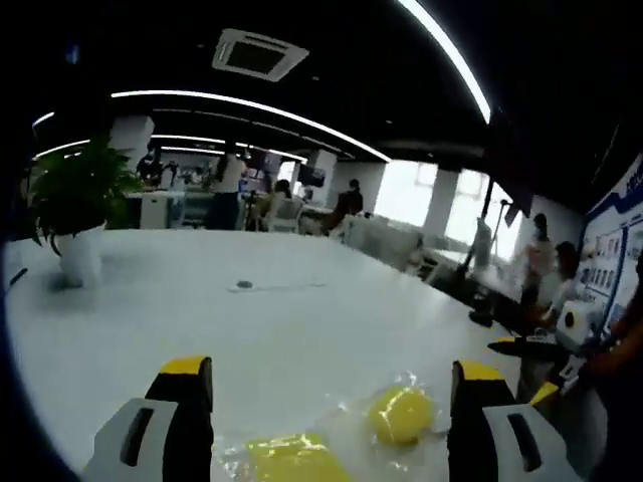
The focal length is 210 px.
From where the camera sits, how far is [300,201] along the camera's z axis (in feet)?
9.837

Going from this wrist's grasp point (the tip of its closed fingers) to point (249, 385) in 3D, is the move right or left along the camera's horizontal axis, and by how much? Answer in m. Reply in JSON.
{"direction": "left", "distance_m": 0.104}

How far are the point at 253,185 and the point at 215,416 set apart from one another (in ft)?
11.134

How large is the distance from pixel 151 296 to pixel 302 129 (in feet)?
17.841

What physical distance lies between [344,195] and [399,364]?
10.315ft

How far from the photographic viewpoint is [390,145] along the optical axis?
4168 mm

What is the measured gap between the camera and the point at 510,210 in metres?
1.177

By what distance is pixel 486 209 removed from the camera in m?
0.799

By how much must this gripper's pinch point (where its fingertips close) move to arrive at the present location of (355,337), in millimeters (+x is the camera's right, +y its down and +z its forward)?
(45, 93, 262)

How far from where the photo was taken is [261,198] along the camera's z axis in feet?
9.213

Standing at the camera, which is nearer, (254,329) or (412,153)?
(254,329)

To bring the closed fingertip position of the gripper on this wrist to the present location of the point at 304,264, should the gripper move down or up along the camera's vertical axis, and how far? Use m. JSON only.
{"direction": "up", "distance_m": 0.043}

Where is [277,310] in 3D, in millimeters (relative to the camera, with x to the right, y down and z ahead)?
(-111, 98, 416)

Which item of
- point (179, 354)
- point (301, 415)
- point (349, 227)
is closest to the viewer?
point (301, 415)

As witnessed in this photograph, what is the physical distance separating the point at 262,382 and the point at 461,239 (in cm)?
486.9

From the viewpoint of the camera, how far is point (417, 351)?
14.72 inches

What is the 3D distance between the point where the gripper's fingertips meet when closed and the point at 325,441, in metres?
0.153

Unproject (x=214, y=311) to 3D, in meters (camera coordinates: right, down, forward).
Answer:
(-0.221, 0.092, 0.347)

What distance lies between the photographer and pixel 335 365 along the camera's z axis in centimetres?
30.5

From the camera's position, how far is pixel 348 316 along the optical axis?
459 millimetres

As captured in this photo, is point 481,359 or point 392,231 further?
point 392,231

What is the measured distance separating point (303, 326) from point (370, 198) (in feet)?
19.133

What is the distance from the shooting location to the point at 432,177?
14.763 ft

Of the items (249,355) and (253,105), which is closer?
(249,355)

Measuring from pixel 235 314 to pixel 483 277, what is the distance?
90.6 centimetres

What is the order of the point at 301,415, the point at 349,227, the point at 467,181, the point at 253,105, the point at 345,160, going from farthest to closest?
the point at 345,160
the point at 467,181
the point at 253,105
the point at 349,227
the point at 301,415

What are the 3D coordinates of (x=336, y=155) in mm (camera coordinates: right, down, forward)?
(105, -3321, 6001)
